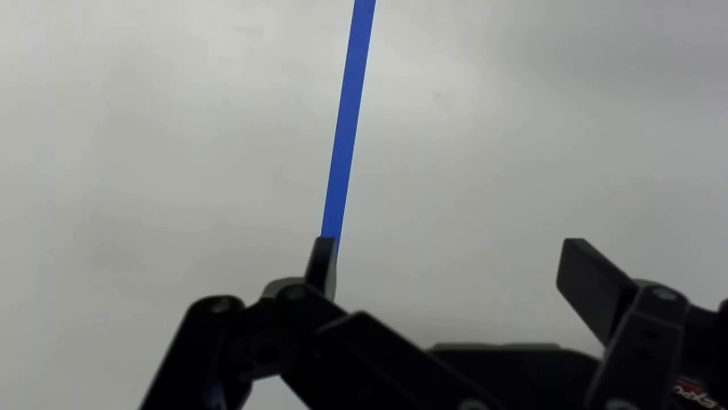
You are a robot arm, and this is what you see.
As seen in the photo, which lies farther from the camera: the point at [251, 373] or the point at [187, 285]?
The point at [187, 285]
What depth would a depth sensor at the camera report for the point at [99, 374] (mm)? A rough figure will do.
559 mm
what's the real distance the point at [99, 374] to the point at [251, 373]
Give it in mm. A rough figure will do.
580 mm
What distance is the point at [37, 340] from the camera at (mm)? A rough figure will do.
572 mm
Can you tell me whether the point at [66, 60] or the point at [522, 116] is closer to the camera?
The point at [522, 116]
